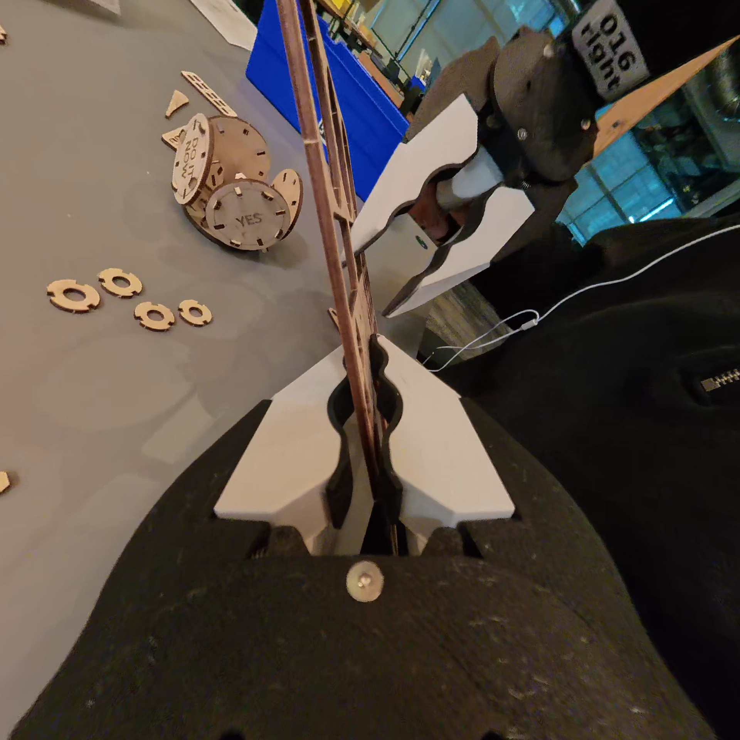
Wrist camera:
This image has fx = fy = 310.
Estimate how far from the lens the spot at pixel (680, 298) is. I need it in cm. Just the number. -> 21.2
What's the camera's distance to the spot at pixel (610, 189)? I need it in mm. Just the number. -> 4825
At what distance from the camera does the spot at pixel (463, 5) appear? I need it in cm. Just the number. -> 467.2
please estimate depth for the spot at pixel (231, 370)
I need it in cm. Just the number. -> 17.9
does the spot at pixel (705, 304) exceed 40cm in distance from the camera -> No
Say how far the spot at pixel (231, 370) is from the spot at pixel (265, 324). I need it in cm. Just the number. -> 5.0
